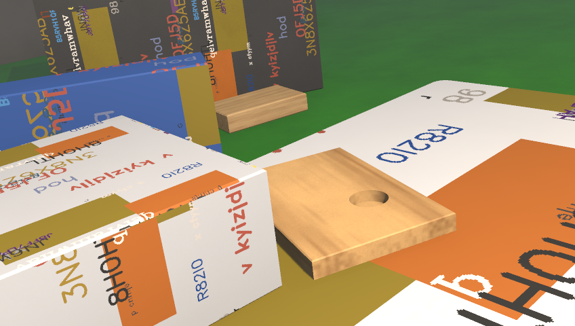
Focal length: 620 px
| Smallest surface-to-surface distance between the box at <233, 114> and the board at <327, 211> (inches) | 3.5 inches |
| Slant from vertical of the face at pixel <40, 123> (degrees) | 0° |
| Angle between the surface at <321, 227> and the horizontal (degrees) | 0° |
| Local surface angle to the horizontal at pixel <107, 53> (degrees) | 90° |
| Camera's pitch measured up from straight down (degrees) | 68° |
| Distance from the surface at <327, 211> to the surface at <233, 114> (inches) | 6.2 inches |
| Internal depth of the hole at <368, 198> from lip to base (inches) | 0.2 inches |
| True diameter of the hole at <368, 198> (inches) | 0.7 inches |
